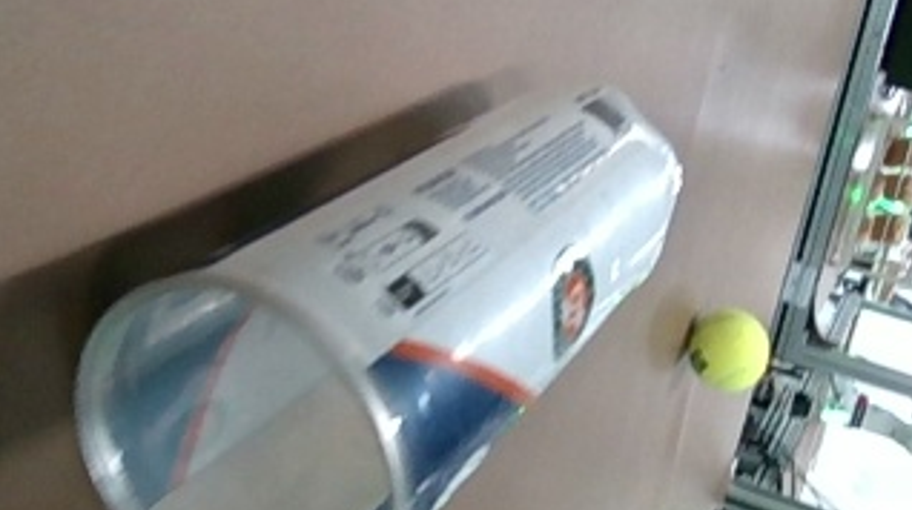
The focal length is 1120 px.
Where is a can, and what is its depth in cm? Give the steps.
Location: (288, 402)
Edge pixels: (326, 204), (464, 478)
Apparent span = sqrt((464 - 326)**2 + (478 - 204)**2) = 307 px
True span ~ 6.6 cm
Depth = focal length * true span / apparent span = 1120 * 6.6 / 307 = 24.1 cm
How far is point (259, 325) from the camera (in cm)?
22.0
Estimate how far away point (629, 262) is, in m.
0.328
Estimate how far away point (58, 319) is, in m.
0.216
